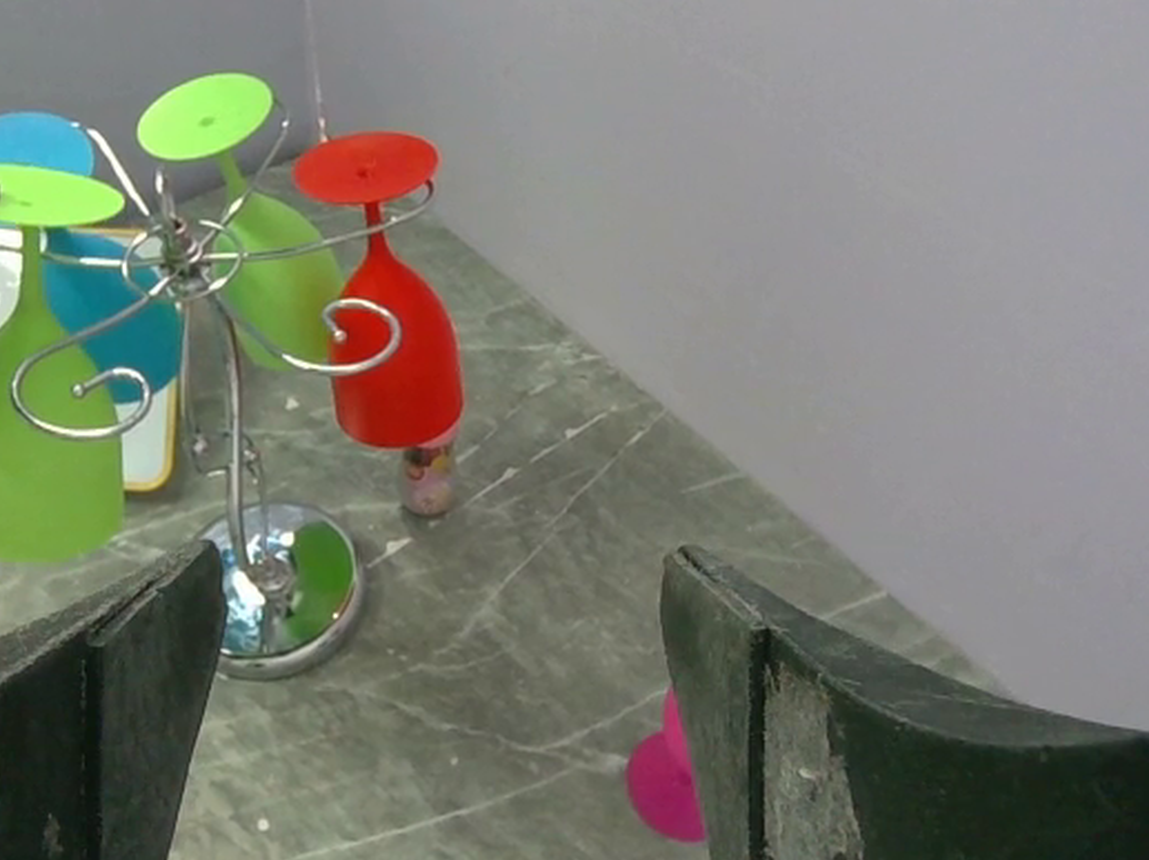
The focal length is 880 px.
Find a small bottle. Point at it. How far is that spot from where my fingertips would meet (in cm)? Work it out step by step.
Where the fingertips would meet: at (458, 552), depth ≈ 14.9 cm
Small bottle: at (427, 465), depth ≈ 66.9 cm
Ahead = object depth − fingertip depth = 66.9 − 14.9 = 52.0 cm
Right of the fingertips ≈ -3.4 cm
Down from the fingertips ≈ -0.8 cm
Total distance = √(ahead² + right² + down²) = √(52.0² + (-3.4)² + (-0.8)²) = 52.1 cm
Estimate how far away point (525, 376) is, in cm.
82.3
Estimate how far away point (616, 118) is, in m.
0.688
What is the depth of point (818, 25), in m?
0.522
